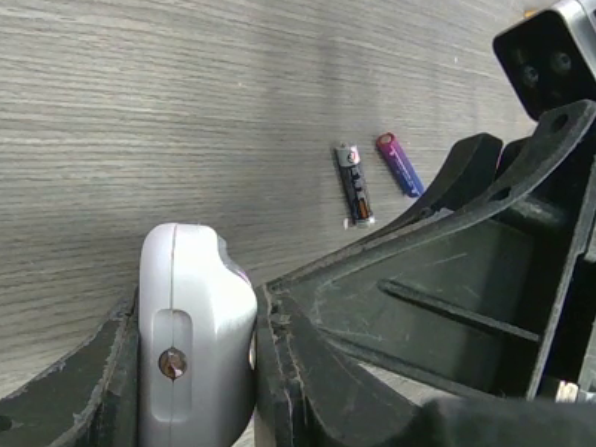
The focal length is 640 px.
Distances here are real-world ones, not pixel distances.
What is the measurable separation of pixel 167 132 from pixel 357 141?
131 mm

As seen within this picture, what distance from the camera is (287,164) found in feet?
0.94

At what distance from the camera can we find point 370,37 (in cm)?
34.8

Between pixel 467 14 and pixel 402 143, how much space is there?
13.8 cm

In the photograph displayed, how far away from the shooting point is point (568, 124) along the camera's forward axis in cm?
21.3

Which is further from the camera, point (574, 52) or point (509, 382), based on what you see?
point (574, 52)

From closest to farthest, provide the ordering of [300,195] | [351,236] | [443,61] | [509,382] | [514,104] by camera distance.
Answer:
[509,382], [300,195], [351,236], [443,61], [514,104]

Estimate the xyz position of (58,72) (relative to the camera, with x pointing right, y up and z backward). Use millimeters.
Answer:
(-75, 47, -193)

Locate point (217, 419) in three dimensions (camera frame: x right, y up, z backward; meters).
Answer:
(-0.014, -0.034, -0.109)

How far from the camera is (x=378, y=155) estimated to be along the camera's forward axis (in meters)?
0.35

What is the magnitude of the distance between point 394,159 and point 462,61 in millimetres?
132

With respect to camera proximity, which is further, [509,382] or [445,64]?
[445,64]

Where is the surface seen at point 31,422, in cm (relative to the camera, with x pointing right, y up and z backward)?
(-3.1, -2.3, -7.2)

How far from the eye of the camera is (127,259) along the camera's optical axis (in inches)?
8.40

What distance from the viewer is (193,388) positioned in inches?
4.27

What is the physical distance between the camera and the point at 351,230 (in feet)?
1.08

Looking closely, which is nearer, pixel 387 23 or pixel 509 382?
pixel 509 382

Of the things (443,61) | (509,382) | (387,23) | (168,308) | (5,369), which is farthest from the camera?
(443,61)

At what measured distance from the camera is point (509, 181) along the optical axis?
8.33 inches

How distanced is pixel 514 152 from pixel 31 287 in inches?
7.20

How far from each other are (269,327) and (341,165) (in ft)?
0.68

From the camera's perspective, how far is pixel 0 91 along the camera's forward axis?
177 mm
